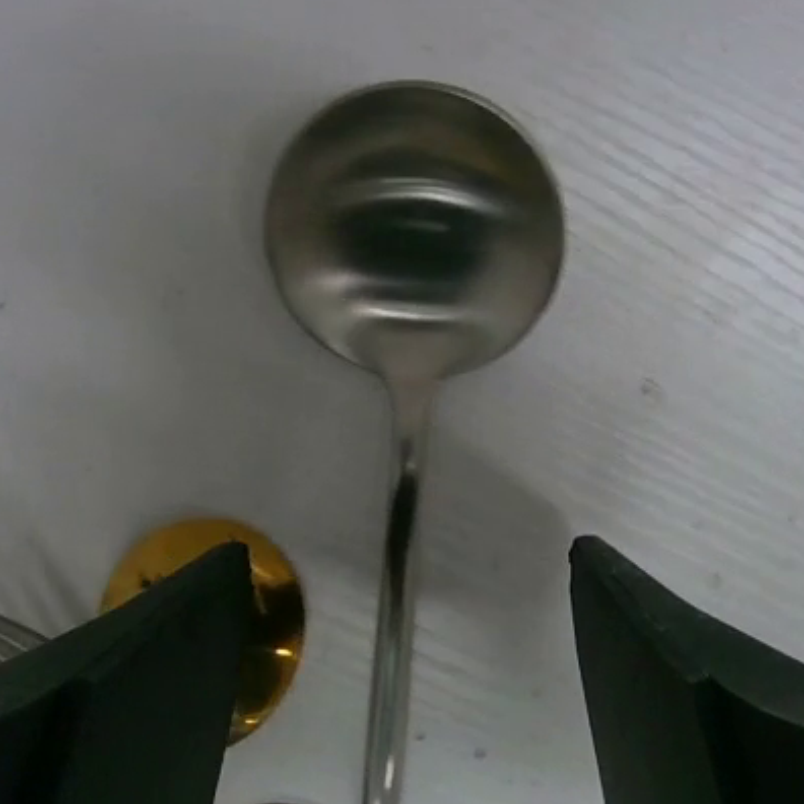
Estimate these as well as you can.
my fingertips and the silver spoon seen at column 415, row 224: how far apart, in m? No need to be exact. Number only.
0.06
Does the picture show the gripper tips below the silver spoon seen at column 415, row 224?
yes
